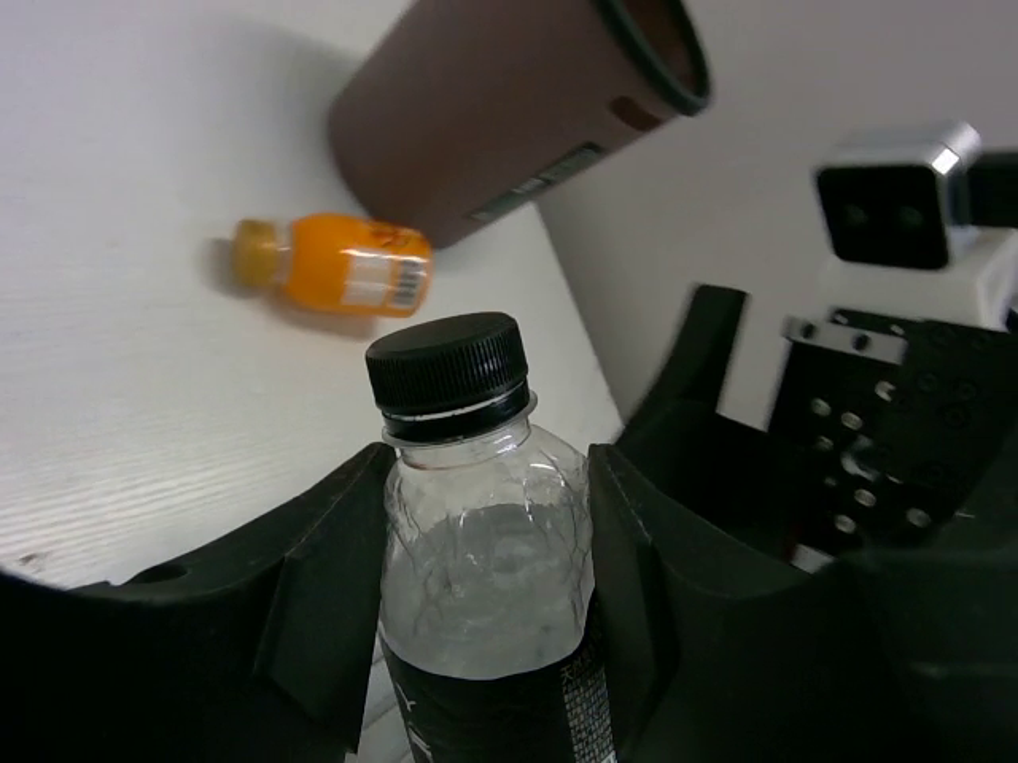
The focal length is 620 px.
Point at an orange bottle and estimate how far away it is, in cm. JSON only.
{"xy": [334, 263], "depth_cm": 38.5}
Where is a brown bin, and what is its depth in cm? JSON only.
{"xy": [485, 102], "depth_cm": 39.9}
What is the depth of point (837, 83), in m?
0.57
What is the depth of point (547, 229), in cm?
77.3
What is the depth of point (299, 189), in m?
0.44
